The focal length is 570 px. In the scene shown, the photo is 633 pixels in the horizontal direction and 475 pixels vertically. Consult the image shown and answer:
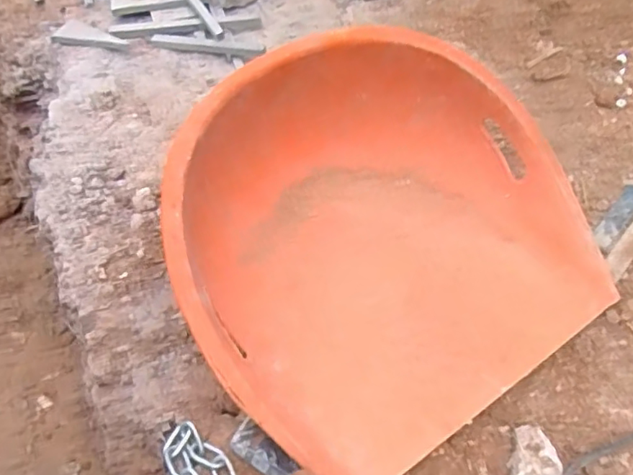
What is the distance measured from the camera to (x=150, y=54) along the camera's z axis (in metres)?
0.860

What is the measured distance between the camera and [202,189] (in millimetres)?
601

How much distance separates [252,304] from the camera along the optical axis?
0.626m

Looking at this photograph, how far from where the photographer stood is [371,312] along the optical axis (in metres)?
0.640

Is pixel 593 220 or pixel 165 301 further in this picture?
pixel 593 220

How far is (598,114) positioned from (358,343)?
499mm

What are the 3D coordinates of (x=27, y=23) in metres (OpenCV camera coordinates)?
(-0.487, -0.360, 0.947)

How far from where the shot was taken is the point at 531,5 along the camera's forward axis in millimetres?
900

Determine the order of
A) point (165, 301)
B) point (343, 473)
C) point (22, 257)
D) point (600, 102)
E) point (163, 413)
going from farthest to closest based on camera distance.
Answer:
point (22, 257) > point (600, 102) > point (165, 301) > point (163, 413) > point (343, 473)

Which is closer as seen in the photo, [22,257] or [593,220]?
[593,220]

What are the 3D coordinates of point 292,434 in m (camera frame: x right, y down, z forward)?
(-0.022, 0.182, 0.532)

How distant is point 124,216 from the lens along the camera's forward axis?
2.259 ft

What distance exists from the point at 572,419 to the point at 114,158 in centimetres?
61.7

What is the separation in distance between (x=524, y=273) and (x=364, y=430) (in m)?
0.259

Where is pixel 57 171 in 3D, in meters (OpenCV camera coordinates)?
(-0.337, -0.086, 0.738)

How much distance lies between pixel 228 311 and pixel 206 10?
520 millimetres

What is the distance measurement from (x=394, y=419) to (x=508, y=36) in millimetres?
625

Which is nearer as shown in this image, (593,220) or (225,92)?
(225,92)

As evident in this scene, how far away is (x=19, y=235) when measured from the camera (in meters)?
1.856

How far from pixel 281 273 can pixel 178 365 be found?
15.0 centimetres

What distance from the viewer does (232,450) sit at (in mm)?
559

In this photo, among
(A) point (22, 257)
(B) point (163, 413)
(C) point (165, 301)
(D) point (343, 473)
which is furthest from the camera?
(A) point (22, 257)

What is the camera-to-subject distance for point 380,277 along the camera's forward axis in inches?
26.30
